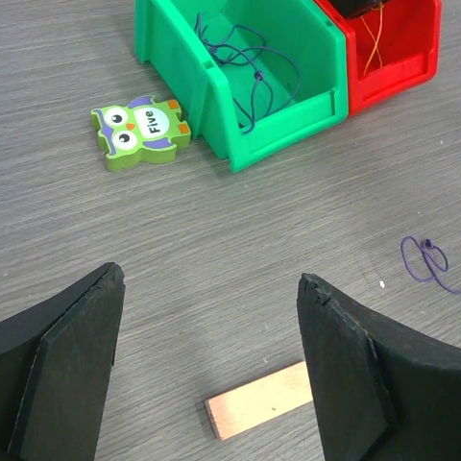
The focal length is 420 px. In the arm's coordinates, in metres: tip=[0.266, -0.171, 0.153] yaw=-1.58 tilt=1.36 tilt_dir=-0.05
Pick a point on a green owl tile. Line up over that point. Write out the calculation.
Green owl tile: at (142, 130)
Going straight down, the gripper lands at: (175, 357)
Offset right in the image ~ -0.034 m
Offset up in the image ~ 0.165 m
Image right, in the arm's axes = (cos(yaw), sin(yaw)) = (cos(-1.58), sin(-1.58)) = (-0.009, -1.000)
Image up, in the arm's axes = (-sin(yaw), cos(yaw)) = (1.000, -0.009)
Move = offset right * image right + offset up * image up = -0.034 * (-0.009, -1.000) + 0.165 * (1.000, -0.009) = (0.165, 0.033) m
New position = tip + move = (0.266, -0.171) + (0.165, 0.033) = (0.431, -0.138) m
Distance to move = sqrt(0.165**2 + 0.033**2) = 0.168 m
Already lined up (within 0.02 m)? 0.168 >= 0.02, so no
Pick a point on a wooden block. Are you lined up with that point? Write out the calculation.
Wooden block: at (253, 403)
Going straight down, the gripper lands at: (175, 357)
Offset right in the image ~ 0.048 m
Offset up in the image ~ -0.030 m
Image right, in the arm's axes = (cos(yaw), sin(yaw)) = (cos(-1.58), sin(-1.58)) = (-0.009, -1.000)
Image up, in the arm's axes = (-sin(yaw), cos(yaw)) = (1.000, -0.009)
Move = offset right * image right + offset up * image up = 0.048 * (-0.009, -1.000) + (-0.030) * (1.000, -0.009) = (-0.030, -0.048) m
New position = tip + move = (0.266, -0.171) + (-0.030, -0.048) = (0.236, -0.219) m
Distance to move = sqrt((-0.030)**2 + (-0.048)**2) = 0.057 m
Lined up (within 0.02 m)? 0.057 >= 0.02, so no
